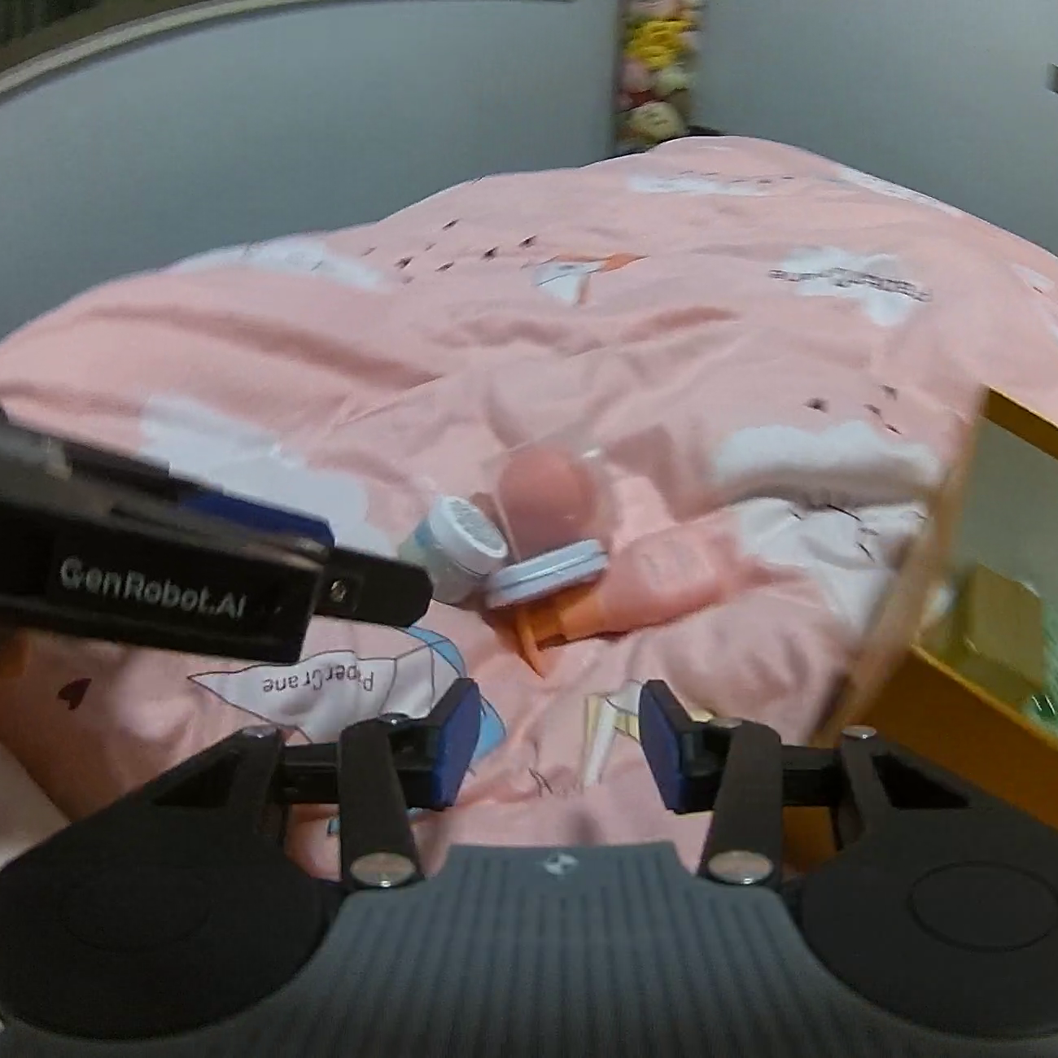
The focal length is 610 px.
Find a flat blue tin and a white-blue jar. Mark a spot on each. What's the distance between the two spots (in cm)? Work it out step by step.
Flat blue tin: at (546, 574), depth ≈ 27.3 cm
White-blue jar: at (456, 548), depth ≈ 26.6 cm
Gap across the image ≈ 4.1 cm
Depth gap = 27.3 - 26.6 = 0.7 cm
Straight-line distance = √(gap across the image² + depth gap²) = √(4.1² + 0.7²) = 4.2 cm
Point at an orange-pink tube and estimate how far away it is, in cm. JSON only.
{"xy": [614, 593], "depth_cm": 28.8}
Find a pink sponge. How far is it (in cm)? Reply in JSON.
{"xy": [544, 487], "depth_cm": 29.2}
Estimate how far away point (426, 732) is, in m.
0.10
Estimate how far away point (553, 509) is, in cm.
28.9
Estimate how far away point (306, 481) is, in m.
0.29
